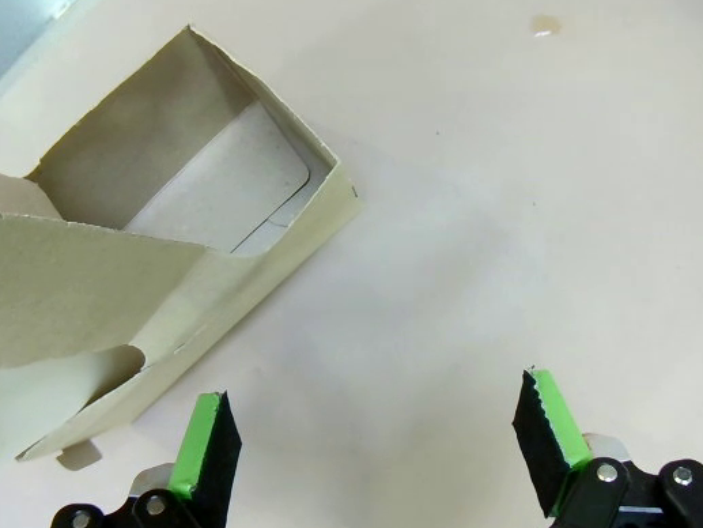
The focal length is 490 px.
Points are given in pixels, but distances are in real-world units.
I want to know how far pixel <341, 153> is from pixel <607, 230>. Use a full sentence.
The real-world distance between pixel <341, 153> and pixel <607, 230> is approximately 14 cm.
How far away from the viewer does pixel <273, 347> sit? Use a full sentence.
Pixel <273, 347> appears at a camera distance of 24 cm.
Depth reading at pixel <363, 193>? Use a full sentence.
The photo places pixel <363, 193> at a depth of 24 cm.
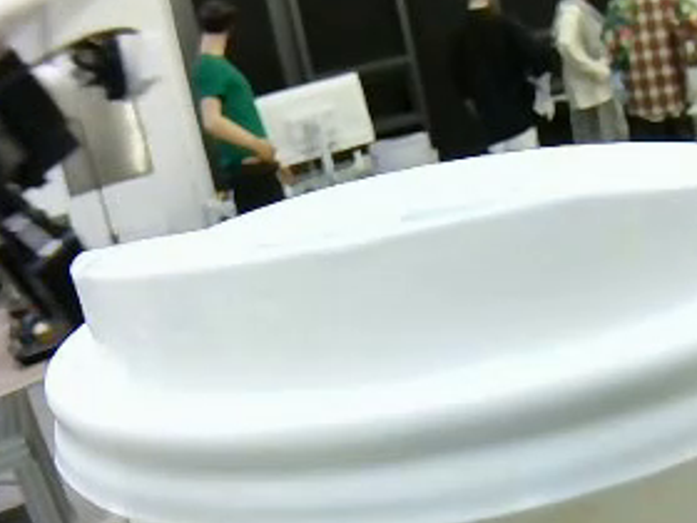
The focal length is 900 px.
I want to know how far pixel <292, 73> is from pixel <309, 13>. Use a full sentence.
The real-world distance between pixel <292, 73> and pixel <309, 13> is approximately 44 cm.
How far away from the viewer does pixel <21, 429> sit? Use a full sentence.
Pixel <21, 429> appears at a camera distance of 213 cm.
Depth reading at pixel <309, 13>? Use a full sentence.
The photo places pixel <309, 13> at a depth of 629 cm.
